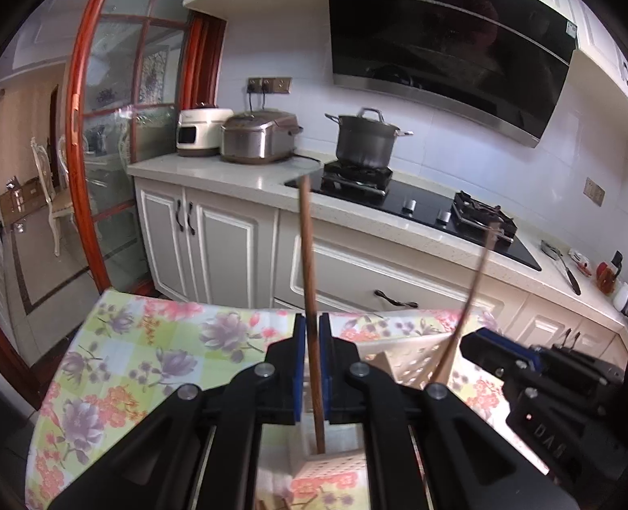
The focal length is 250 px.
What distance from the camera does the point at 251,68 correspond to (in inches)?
40.26

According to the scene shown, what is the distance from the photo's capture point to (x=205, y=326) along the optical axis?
34.2cm

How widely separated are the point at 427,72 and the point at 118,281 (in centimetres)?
179.8

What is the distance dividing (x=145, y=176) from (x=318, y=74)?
88.3 centimetres

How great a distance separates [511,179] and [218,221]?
122.1 cm

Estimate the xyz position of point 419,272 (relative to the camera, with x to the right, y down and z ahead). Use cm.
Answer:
(27.0, 4.5, 60.1)

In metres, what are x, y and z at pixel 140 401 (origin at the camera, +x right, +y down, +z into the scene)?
(-0.213, 0.179, 0.210)

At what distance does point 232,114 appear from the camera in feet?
3.176

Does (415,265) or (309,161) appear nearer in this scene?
(415,265)

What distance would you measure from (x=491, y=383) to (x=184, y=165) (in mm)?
1119

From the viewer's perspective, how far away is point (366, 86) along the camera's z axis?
2.730ft

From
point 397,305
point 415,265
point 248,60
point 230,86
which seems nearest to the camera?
point 415,265

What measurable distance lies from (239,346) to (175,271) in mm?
881

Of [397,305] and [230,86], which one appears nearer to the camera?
[397,305]

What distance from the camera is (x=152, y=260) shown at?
106.4 cm

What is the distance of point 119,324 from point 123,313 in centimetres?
2.6

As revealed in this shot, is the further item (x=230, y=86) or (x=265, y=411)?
(x=230, y=86)

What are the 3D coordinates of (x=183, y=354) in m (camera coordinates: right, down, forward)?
(-0.180, 0.136, 0.289)

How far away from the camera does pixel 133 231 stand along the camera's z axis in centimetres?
113.6

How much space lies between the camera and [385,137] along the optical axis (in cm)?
68.9

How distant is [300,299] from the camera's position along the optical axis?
787 millimetres

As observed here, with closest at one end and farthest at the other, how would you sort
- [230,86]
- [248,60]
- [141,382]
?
1. [141,382]
2. [248,60]
3. [230,86]

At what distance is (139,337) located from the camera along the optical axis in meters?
0.290
